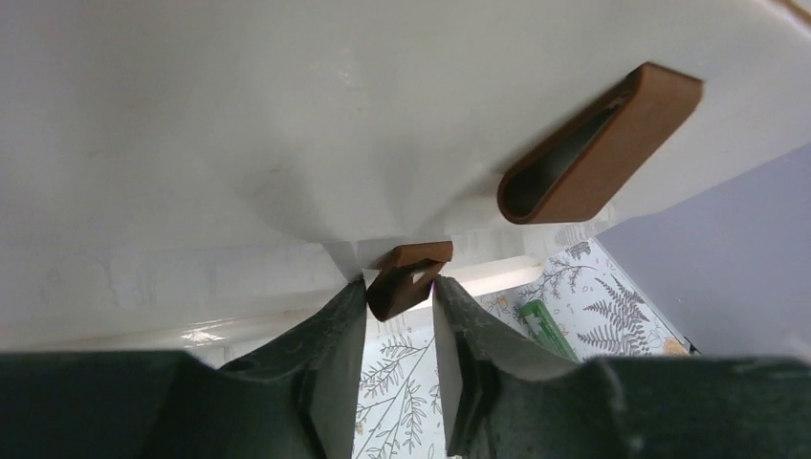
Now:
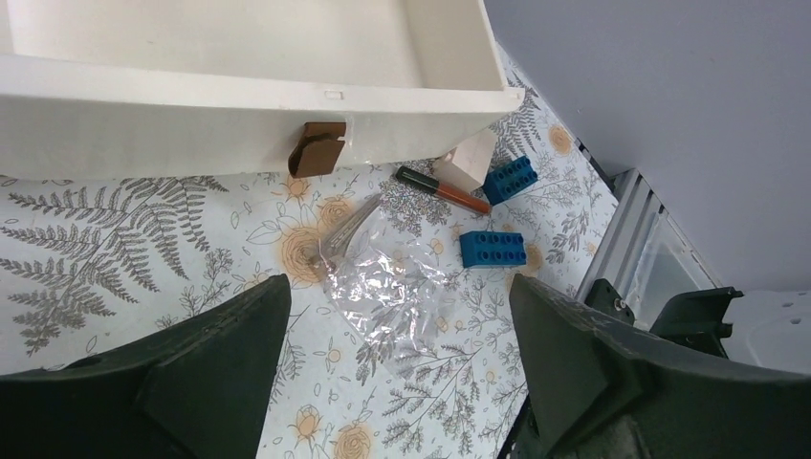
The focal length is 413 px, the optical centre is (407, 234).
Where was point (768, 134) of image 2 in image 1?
out of view
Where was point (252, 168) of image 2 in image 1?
out of view
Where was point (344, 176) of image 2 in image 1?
out of view
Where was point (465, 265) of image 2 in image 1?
out of view
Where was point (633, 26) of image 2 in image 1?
[762, 223]
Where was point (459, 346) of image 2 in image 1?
out of view
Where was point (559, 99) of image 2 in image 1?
[655, 285]
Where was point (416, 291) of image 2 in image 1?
out of view
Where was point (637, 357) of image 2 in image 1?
on the gripper
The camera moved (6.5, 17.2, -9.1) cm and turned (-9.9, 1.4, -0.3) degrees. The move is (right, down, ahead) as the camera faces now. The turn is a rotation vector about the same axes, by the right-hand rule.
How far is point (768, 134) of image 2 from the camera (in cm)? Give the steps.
Same point in image 1: out of view, so can't triangulate
Estimated depth ≈ 48.7 cm
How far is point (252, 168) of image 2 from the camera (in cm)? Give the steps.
Same point in image 1: out of view, so can't triangulate
Estimated depth ≈ 22.4 cm
